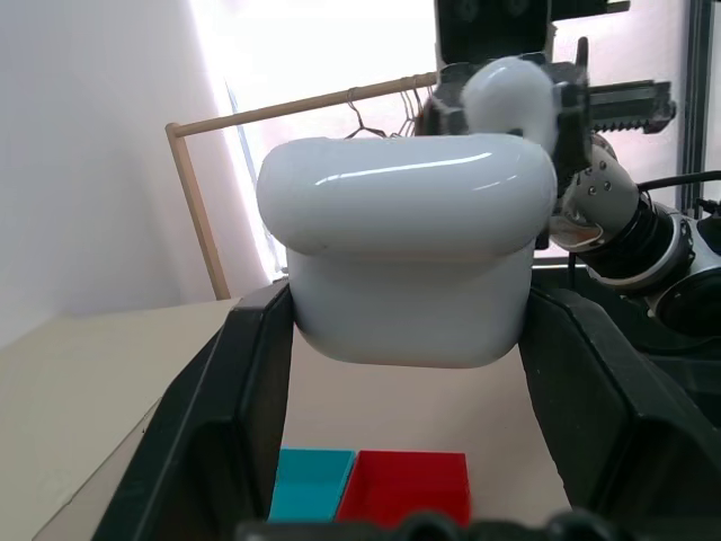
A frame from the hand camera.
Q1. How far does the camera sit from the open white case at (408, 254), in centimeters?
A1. 7.8 cm.

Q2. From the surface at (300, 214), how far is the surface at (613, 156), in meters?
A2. 0.254 m.

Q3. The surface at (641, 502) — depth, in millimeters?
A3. 63 mm.

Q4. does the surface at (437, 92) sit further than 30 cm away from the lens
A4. Nope.

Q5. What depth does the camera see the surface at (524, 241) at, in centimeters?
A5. 7.4 cm.

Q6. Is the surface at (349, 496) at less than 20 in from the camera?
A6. Yep.

